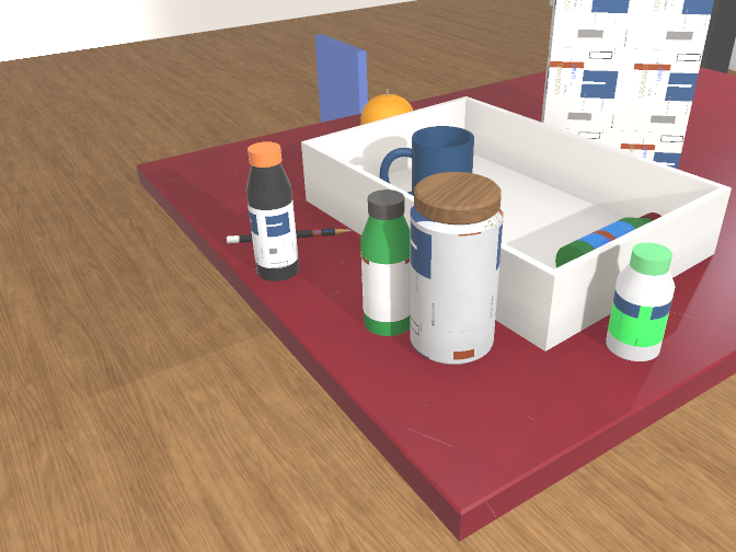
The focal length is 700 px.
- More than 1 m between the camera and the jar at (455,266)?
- no
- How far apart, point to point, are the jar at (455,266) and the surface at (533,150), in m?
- roughly 0.399 m
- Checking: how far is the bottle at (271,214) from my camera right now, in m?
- roughly 0.661 m
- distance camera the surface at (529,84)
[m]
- roughly 1.228 m
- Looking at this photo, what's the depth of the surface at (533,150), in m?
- roughly 0.866 m
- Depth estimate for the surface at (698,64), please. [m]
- roughly 0.795 m
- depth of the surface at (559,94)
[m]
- roughly 0.842 m
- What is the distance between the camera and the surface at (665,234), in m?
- roughly 0.635 m
